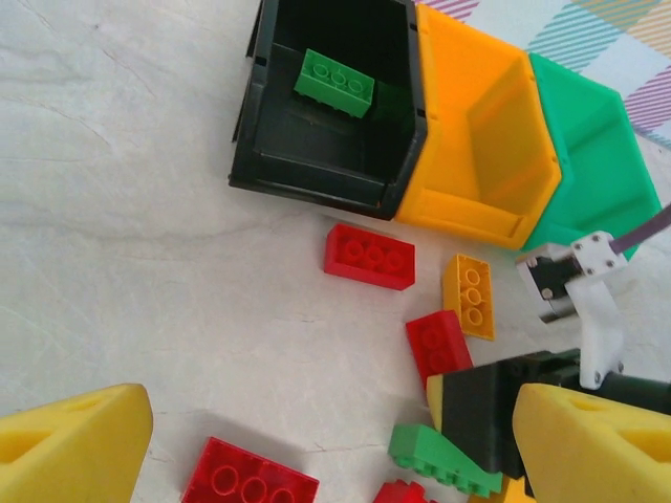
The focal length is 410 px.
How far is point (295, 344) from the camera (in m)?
0.268
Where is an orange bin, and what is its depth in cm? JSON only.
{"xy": [488, 173], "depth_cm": 38.3}
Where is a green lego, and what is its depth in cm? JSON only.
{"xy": [327, 81], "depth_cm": 34.8}
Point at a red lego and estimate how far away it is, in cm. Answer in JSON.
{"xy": [229, 474], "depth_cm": 20.8}
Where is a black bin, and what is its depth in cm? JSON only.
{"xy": [310, 144], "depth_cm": 33.5}
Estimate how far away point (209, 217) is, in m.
0.279
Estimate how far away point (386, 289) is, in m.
0.312
